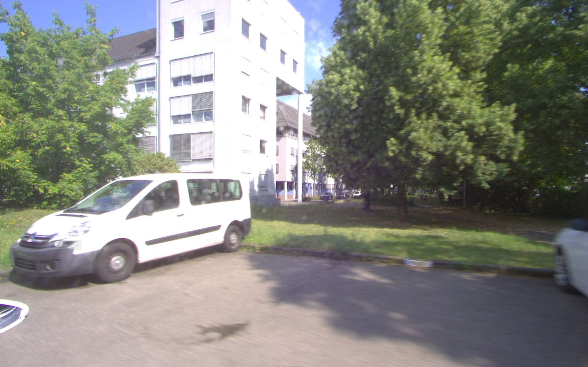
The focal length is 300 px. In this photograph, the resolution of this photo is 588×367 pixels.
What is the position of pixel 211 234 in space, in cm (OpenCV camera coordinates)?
(-209, 111, 755)

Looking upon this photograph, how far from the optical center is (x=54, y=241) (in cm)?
486

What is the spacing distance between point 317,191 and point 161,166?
45538mm

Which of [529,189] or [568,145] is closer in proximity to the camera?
[568,145]

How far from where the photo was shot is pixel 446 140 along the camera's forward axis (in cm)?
1047

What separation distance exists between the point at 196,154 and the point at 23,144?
12943 millimetres

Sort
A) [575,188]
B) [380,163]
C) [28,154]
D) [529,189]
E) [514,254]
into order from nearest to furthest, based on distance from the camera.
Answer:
[514,254]
[380,163]
[28,154]
[575,188]
[529,189]

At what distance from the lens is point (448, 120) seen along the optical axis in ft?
34.9

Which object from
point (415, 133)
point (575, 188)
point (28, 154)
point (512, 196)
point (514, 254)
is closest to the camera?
point (514, 254)

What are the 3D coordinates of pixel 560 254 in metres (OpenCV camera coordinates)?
(3.45, 0.82, 3.90)

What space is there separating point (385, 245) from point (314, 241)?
185cm

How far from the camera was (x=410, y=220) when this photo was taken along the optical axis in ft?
52.0

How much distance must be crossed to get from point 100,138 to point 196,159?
1251cm

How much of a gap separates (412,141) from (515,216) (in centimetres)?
1285

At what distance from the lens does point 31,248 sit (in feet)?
15.7

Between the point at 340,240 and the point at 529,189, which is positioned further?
the point at 529,189

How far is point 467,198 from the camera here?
28.0 meters

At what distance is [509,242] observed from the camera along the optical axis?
8.60 metres

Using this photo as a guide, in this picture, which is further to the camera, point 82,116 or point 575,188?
point 575,188

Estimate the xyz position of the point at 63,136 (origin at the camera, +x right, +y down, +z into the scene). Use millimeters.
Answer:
(-8794, -1930, 11439)

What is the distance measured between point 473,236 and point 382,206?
1647cm

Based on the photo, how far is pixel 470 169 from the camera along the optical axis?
10.2m

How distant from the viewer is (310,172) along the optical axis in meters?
54.2
